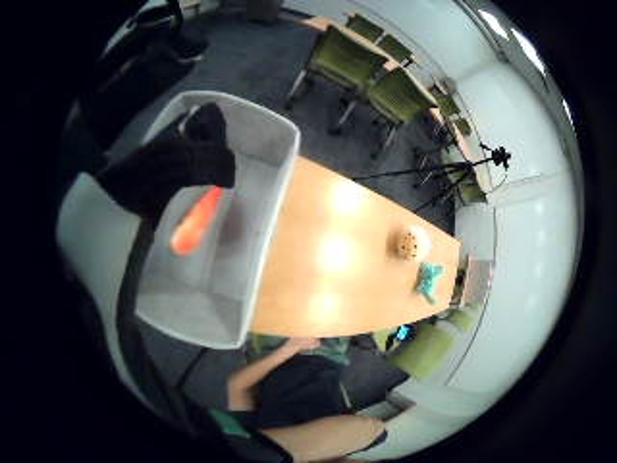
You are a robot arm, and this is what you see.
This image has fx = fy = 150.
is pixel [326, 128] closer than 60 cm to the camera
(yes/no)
No
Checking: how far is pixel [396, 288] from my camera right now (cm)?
43.1 cm
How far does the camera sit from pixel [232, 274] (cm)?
23.8 cm
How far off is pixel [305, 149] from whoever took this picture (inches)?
49.4 in
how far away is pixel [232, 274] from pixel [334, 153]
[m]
1.409 m
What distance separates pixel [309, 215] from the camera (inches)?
13.3 in
